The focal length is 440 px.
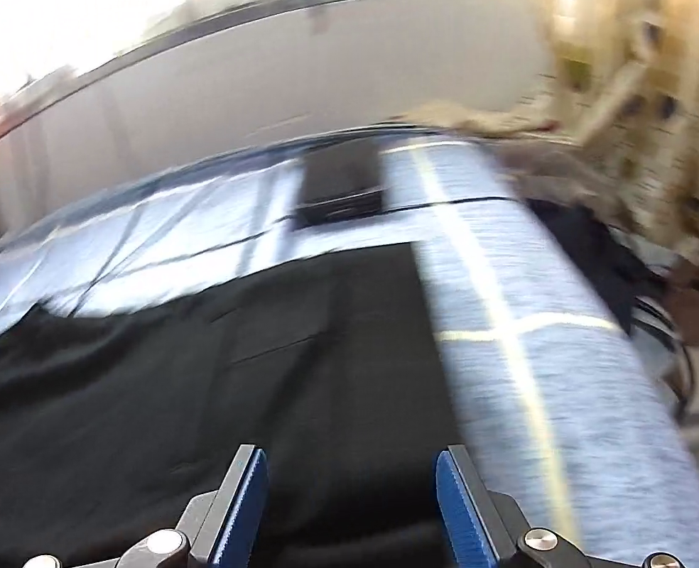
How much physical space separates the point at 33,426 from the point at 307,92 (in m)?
0.598

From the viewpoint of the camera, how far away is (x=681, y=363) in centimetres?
43.3

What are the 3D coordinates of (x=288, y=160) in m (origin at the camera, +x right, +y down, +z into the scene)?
(-0.067, -0.141, 0.479)

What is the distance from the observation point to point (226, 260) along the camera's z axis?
1.087ft

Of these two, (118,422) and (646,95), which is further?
(646,95)

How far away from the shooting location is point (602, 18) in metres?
0.442

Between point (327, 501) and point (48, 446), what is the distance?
181mm

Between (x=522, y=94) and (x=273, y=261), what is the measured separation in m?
0.549

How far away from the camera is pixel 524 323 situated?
211 millimetres

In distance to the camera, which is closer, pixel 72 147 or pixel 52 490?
pixel 52 490

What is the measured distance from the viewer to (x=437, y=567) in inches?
4.67

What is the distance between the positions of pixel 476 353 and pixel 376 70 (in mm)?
561

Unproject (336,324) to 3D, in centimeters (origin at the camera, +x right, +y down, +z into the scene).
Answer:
(-0.6, 1.9, 21.0)

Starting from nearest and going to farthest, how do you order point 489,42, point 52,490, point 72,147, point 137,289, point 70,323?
1. point 52,490
2. point 70,323
3. point 137,289
4. point 489,42
5. point 72,147

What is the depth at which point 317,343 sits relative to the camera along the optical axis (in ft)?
0.656

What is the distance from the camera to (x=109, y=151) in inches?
27.03

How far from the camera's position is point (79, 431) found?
0.201m

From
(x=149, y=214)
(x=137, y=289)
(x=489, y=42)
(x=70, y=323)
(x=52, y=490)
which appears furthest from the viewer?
(x=489, y=42)

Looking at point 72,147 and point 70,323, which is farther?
point 72,147

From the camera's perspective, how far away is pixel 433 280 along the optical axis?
10.13 inches

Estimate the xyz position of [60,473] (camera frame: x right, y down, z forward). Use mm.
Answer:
(-154, 94, 179)

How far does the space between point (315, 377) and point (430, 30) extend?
0.609m

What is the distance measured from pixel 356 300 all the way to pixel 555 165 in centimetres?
41.1
